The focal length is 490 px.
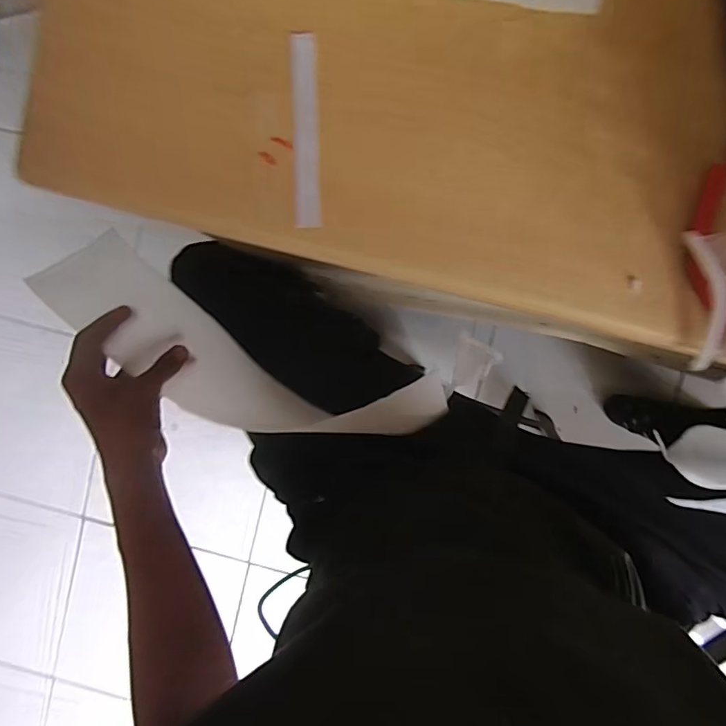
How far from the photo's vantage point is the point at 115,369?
0.47m

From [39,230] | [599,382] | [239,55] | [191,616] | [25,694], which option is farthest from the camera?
[25,694]

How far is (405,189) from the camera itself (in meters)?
0.31

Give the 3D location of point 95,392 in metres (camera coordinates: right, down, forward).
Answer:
(-0.212, 0.026, 0.421)

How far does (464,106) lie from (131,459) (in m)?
0.35

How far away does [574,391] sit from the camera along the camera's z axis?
97.2cm

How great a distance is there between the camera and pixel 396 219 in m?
0.31

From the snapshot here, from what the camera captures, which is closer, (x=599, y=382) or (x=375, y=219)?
(x=375, y=219)

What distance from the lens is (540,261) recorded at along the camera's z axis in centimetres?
29.4

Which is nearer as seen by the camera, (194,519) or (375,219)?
(375,219)

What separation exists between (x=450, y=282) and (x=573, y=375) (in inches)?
30.28

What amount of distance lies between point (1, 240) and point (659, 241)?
1.45 m

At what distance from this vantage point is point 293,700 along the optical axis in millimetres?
412

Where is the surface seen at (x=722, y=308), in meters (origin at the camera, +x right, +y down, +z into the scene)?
(0.203, -0.031, 0.259)

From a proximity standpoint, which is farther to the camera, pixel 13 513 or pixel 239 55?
pixel 13 513

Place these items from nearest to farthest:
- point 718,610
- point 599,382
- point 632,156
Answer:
point 632,156, point 718,610, point 599,382

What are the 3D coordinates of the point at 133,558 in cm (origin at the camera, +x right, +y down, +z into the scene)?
(-17.3, 15.1, 38.7)

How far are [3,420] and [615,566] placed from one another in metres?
1.48

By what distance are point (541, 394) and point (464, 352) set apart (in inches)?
7.22

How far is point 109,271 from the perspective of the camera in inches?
19.26

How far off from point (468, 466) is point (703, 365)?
26.2cm

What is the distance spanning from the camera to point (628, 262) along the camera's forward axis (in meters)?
0.28

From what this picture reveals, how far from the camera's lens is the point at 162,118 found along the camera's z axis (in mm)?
329
